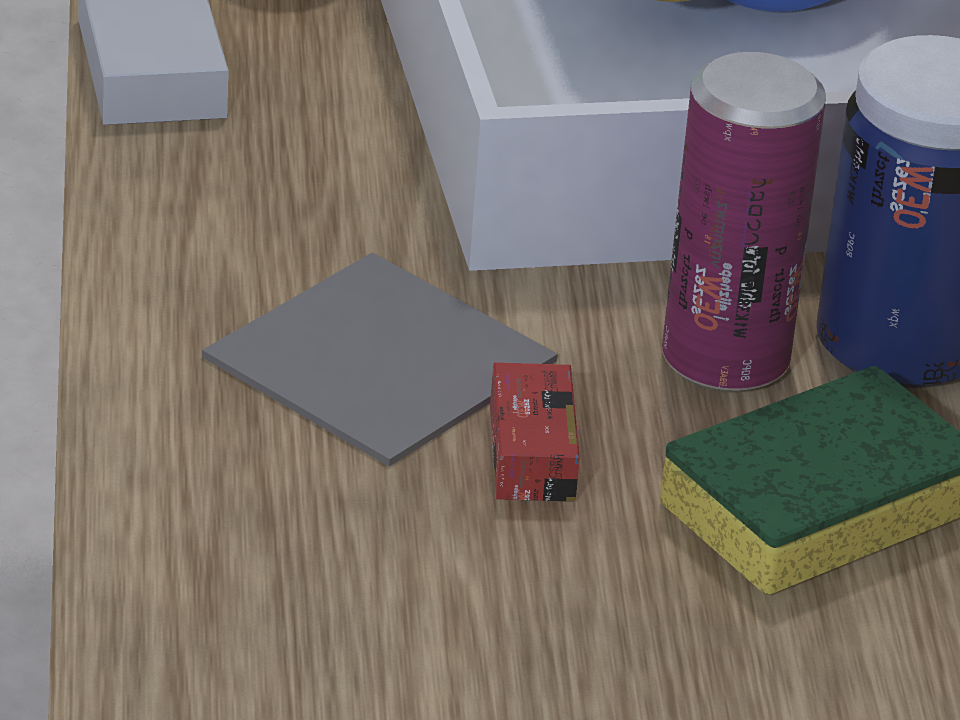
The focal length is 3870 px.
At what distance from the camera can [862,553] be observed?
1483 mm

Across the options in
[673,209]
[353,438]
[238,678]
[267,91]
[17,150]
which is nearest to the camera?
[238,678]

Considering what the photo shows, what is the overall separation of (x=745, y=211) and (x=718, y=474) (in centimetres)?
11.0

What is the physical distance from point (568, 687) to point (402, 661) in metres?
0.062

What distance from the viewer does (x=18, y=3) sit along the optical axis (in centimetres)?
309.3

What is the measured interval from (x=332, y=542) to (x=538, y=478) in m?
0.085

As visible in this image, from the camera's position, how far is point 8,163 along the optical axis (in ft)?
9.518

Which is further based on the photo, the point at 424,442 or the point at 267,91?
the point at 267,91

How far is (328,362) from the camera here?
156.3cm

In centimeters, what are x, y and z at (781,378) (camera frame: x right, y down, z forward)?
(12.3, 0.8, 158.0)

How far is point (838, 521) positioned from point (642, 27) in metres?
0.403

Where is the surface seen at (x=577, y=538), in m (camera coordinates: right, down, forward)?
(0.037, 0.069, 1.485)

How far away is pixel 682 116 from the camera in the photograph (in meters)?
1.604

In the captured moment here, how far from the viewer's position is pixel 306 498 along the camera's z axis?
149.5 centimetres

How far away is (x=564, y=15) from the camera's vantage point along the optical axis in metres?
1.803

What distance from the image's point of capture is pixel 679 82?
176.0cm

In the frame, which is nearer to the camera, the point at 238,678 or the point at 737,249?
the point at 238,678
